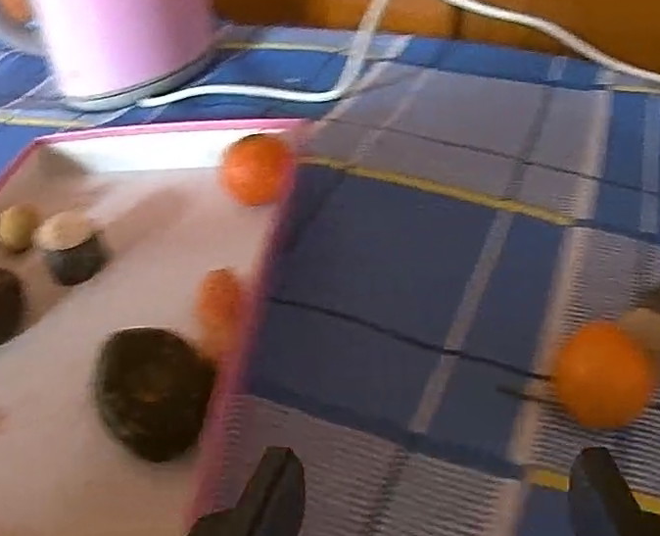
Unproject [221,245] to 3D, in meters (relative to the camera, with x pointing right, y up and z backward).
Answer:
(-0.054, 0.011, -0.297)

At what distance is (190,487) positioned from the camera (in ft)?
0.649

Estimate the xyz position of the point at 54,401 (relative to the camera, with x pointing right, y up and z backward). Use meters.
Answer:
(-0.119, -0.054, -0.233)

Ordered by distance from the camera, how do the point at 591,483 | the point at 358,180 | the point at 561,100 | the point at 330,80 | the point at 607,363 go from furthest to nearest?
the point at 330,80 > the point at 561,100 > the point at 358,180 > the point at 607,363 > the point at 591,483

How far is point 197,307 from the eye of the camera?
0.266m

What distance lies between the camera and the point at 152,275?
0.286 m

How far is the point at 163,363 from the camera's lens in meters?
0.208

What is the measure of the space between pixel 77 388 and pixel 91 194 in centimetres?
15.4

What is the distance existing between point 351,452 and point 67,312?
15.6 centimetres

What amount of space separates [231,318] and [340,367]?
0.047m

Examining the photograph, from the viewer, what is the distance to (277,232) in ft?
0.875

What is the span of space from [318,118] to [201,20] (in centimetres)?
15.4

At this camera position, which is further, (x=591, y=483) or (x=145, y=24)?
(x=145, y=24)

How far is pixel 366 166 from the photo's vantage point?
34.8 cm

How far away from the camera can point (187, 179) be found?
0.347 meters

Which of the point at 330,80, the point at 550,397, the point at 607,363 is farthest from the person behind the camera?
the point at 330,80

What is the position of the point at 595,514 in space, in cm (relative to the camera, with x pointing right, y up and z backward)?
(4.4, -4.2, -8.8)

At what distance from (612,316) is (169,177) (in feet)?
0.841

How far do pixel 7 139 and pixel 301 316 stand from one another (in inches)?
13.81

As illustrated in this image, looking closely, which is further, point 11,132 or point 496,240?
point 11,132

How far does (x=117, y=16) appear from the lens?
1.338 ft

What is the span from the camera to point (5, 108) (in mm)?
509
